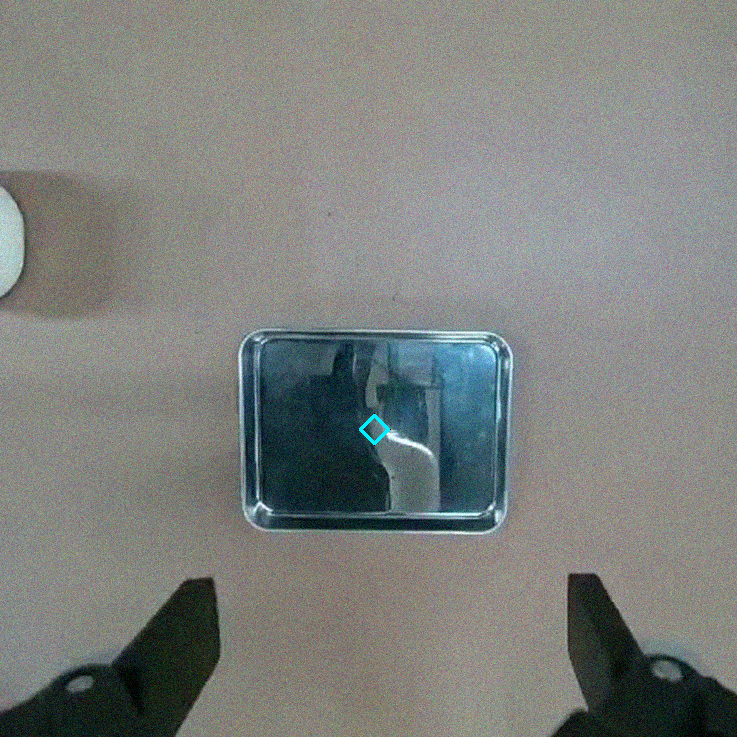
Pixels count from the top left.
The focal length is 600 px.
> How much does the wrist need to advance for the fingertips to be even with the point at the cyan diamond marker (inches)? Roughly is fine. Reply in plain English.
Moving straight along its axis, the tool tip reaches the level of the point at the cyan diamond marker after 17 inches.
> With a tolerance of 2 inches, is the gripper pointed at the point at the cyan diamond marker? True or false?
False
